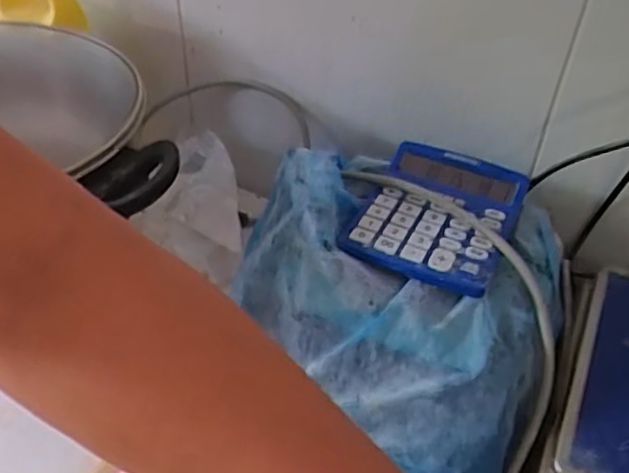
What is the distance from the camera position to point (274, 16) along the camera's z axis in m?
0.58

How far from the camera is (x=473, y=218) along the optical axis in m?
0.51

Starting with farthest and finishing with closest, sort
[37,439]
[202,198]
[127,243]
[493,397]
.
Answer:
[202,198]
[37,439]
[493,397]
[127,243]

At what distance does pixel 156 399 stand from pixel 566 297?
38.0 centimetres

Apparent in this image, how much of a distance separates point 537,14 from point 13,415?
0.59 m

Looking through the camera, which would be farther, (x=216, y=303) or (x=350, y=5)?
(x=350, y=5)

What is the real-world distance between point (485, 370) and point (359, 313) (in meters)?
0.10

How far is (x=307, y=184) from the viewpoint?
1.655 feet

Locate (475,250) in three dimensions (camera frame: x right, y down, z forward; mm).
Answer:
(125, 11, 488)

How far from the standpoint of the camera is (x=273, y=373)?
10.67 inches

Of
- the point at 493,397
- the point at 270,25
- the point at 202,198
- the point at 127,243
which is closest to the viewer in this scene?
the point at 127,243

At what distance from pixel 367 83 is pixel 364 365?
0.34 m

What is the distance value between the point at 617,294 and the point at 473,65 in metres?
0.27

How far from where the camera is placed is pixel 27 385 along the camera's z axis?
25.9cm

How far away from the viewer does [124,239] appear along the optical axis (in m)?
0.27

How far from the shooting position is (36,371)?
0.824 ft

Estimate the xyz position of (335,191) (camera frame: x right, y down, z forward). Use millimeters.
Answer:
(17, -36, 506)

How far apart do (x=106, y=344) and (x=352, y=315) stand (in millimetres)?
246

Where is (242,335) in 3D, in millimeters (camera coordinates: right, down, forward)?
(-31, 43, 272)

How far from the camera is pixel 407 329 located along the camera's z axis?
461mm

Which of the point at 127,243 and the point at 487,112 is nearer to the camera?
the point at 127,243

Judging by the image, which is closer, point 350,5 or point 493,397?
point 493,397

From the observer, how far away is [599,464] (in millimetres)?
425
